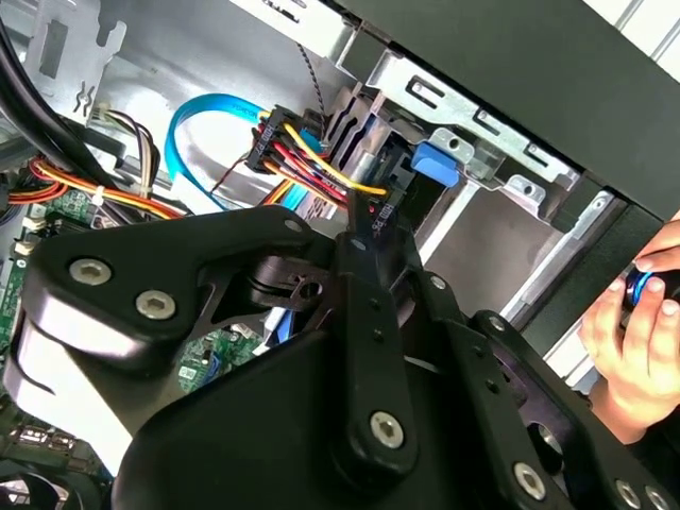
The physical length of the blue bracket at column 436, row 159 comes to roughly 1.8 centimeters.
